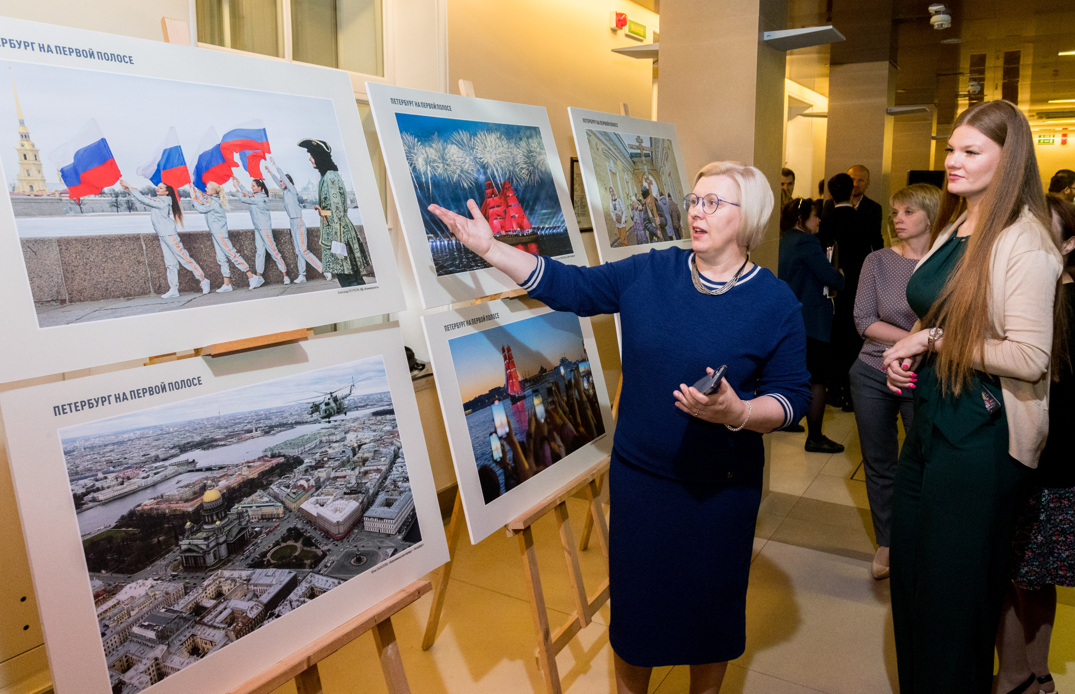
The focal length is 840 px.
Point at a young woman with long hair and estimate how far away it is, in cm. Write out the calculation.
Location: (969, 403)
Edges: (939, 691), (1003, 101)
Size in the image = √((1003 - 939)² + (691 - 101)²) = 593 px
Physical size ≈ 135.9 cm
Depth = focal length × physical size / size in the image = 840 × 135.9 / 593 = 192.5 cm
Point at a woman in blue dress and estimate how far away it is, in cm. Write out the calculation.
Location: (684, 420)
Edges: (692, 691), (701, 170)
Size in the image = √((701 - 692)² + (691 - 170)²) = 521 px
Physical size ≈ 120.8 cm
Depth = focal length × physical size / size in the image = 840 × 120.8 / 521 = 194.8 cm
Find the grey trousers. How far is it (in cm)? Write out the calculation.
Location: (878, 439)
Edges: (874, 368), (887, 545)
Size in the image = √((887 - 874)² + (545 - 368)²) = 177 px
Physical size ≈ 62.8 cm
Depth = focal length × physical size / size in the image = 840 × 62.8 / 177 = 298.0 cm
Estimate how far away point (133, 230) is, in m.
1.496
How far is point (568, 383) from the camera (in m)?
2.450
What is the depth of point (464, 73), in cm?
359.7
